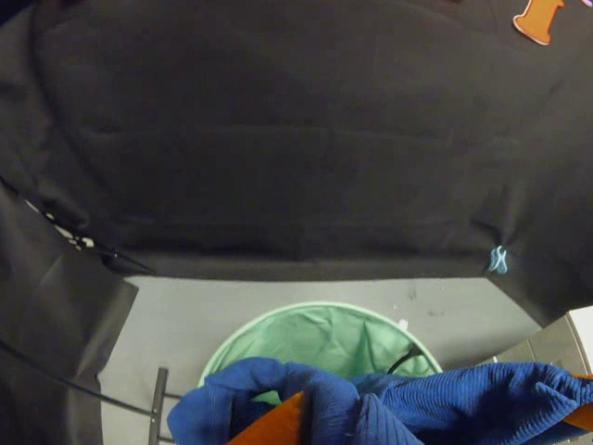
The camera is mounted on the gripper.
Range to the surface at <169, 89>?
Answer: 46.8cm
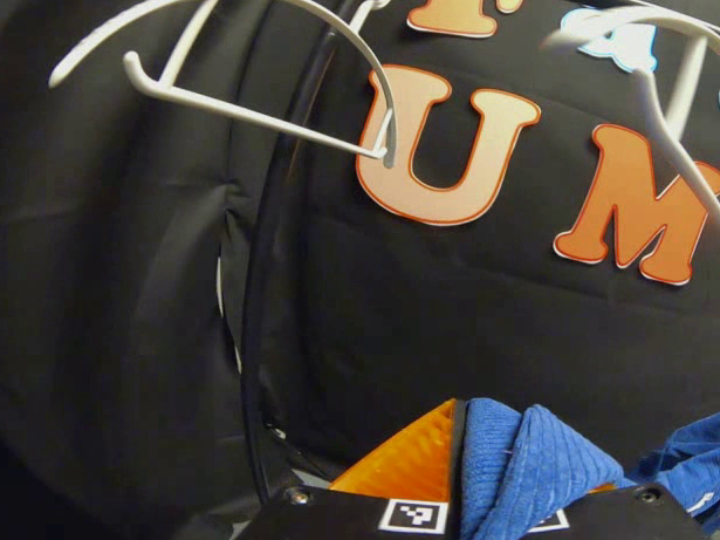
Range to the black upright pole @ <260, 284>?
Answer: 29.0cm
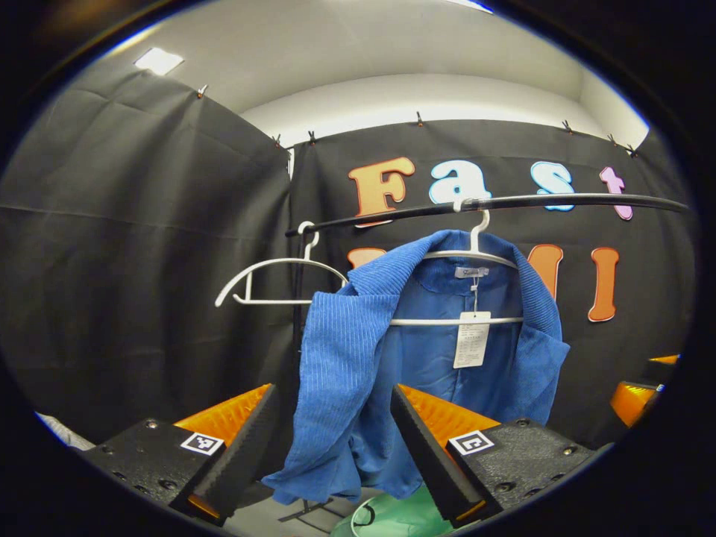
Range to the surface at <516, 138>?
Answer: 68.3cm
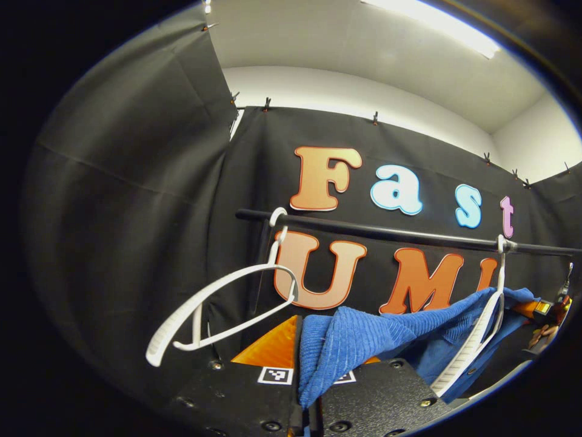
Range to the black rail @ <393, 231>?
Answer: 22.0cm
